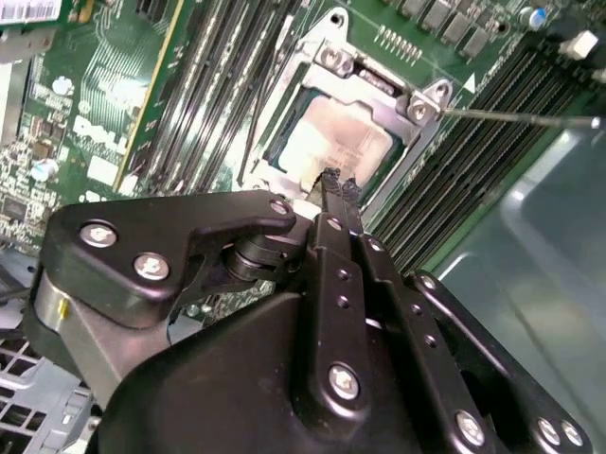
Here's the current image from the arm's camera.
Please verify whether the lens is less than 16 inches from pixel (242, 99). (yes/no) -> Yes
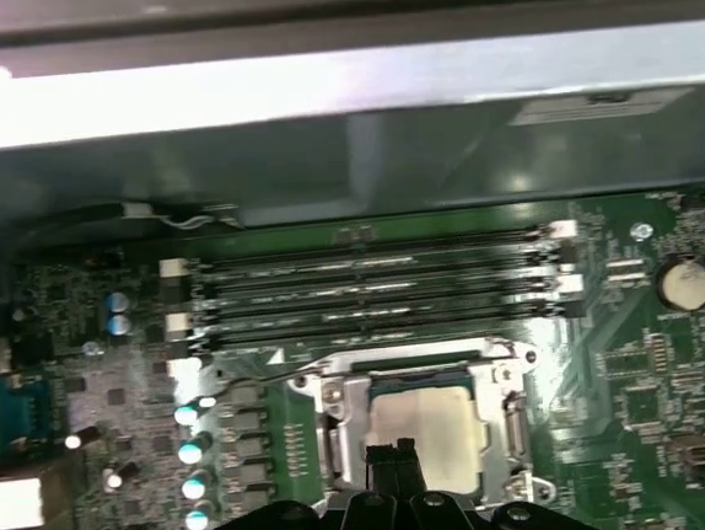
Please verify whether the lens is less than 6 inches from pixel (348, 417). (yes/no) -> No
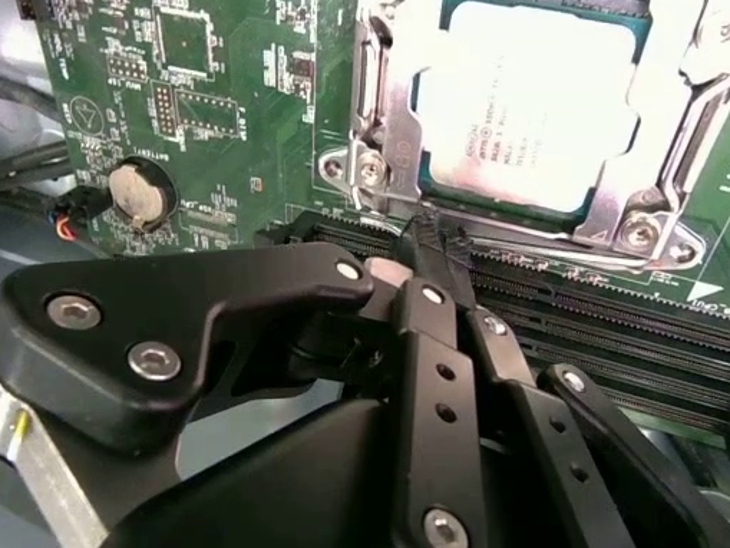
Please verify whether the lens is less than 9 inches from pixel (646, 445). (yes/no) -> Yes
